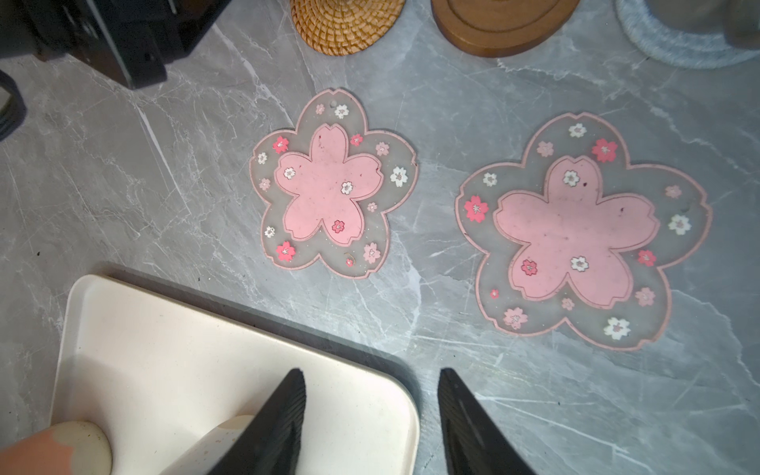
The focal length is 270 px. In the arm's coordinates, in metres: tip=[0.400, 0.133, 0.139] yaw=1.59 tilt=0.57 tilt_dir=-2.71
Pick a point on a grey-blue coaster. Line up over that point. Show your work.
Grey-blue coaster: at (679, 48)
Going straight down, the gripper lands at: (406, 303)
Error right in the picture ≈ 0.179 m
Error up in the picture ≈ 0.164 m
Picture right, in the arm's axes = (cos(yaw), sin(yaw)) = (cos(1.59), sin(1.59)) = (-0.019, 1.000)
Picture up, in the arm's axes = (-sin(yaw), cos(yaw)) = (-1.000, -0.019)
Move = error right × picture right + error up × picture up = 0.179 × (-0.019, 1.000) + 0.164 × (-1.000, -0.019) = (-0.167, 0.176) m
Target = tip + move = (0.400, 0.133) + (-0.167, 0.176) = (0.233, 0.309) m
Length of the move = √((-0.167)² + 0.176²) = 0.243 m
Lined up already (within 0.02 m)? 0.243 ≥ 0.02, so no
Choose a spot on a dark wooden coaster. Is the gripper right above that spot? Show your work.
Dark wooden coaster: at (492, 28)
Going straight down, the gripper lands at: (406, 303)
Error right in the picture ≈ 0.067 m
Error up in the picture ≈ 0.194 m
Picture right, in the arm's axes = (cos(yaw), sin(yaw)) = (cos(1.59), sin(1.59)) = (-0.019, 1.000)
Picture up, in the arm's axes = (-sin(yaw), cos(yaw)) = (-1.000, -0.019)
Move = error right × picture right + error up × picture up = 0.067 × (-0.019, 1.000) + 0.194 × (-1.000, -0.019) = (-0.195, 0.063) m
Target = tip + move = (0.400, 0.133) + (-0.195, 0.063) = (0.205, 0.196) m
Length of the move = √((-0.195)² + 0.063²) = 0.205 m
Lined up (within 0.02 m)? 0.205 ≥ 0.02, so no
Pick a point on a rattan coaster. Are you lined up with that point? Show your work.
Rattan coaster: at (339, 27)
Going straight down, the gripper lands at: (406, 303)
Error right in the picture ≈ -0.055 m
Error up in the picture ≈ 0.220 m
Picture right, in the arm's axes = (cos(yaw), sin(yaw)) = (cos(1.59), sin(1.59)) = (-0.019, 1.000)
Picture up, in the arm's axes = (-sin(yaw), cos(yaw)) = (-1.000, -0.019)
Move = error right × picture right + error up × picture up = -0.055 × (-0.019, 1.000) + 0.220 × (-1.000, -0.019) = (-0.219, -0.059) m
Target = tip + move = (0.400, 0.133) + (-0.219, -0.059) = (0.181, 0.074) m
Length of the move = √((-0.219)² + (-0.059)²) = 0.227 m
Lined up (within 0.02 m)? 0.227 ≥ 0.02, so no
